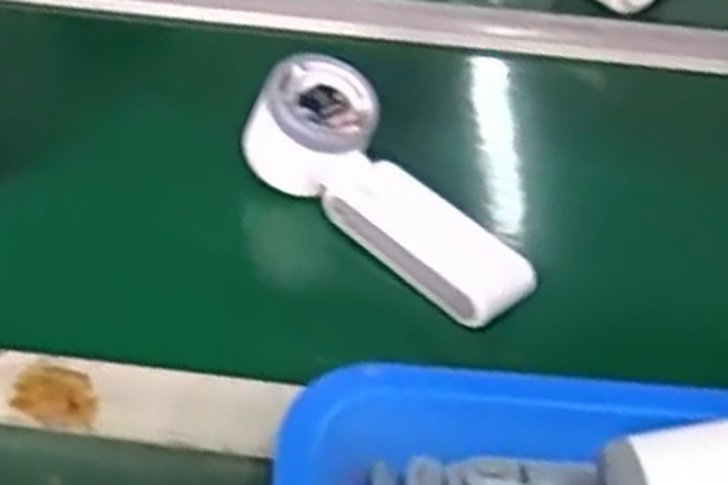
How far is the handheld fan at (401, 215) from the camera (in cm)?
58.9
